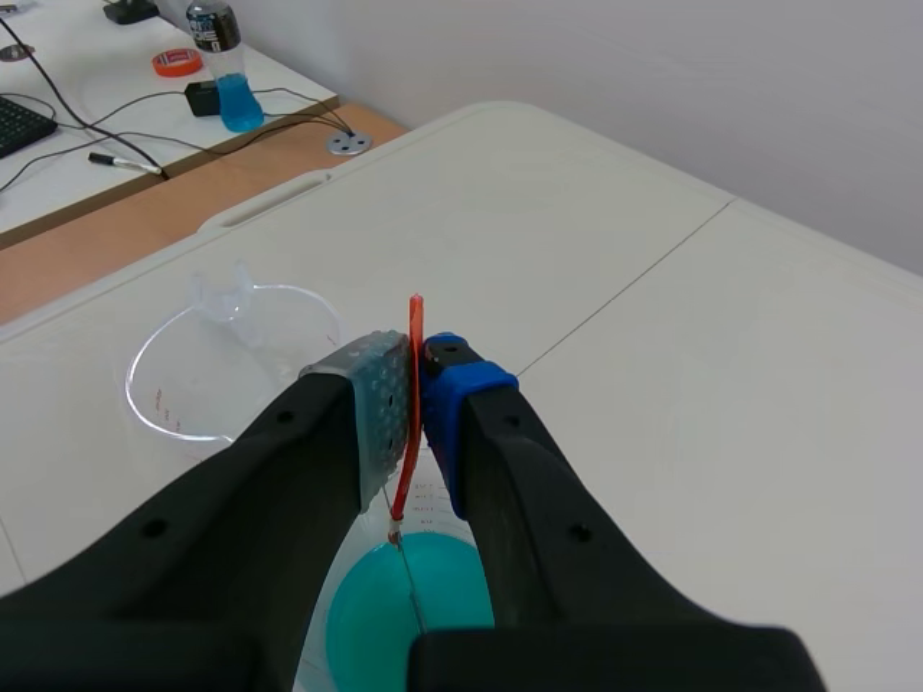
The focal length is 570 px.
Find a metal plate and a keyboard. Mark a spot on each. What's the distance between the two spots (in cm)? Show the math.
Metal plate: at (341, 144), depth ≈ 93.6 cm
Keyboard: at (23, 126), depth ≈ 94.8 cm
Offset across the image ≈ 54.8 cm
Depth offset = 94.8 - 93.6 = 1.2 cm
Total distance = sqrt(offset across the image^2 + depth offset^2) = sqrt(54.8^2 + 1.2^2) = 54.8 cm
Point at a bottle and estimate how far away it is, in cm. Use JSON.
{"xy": [212, 22], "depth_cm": 82.3}
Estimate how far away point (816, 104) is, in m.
0.513
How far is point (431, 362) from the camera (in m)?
0.116
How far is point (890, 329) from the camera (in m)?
0.372
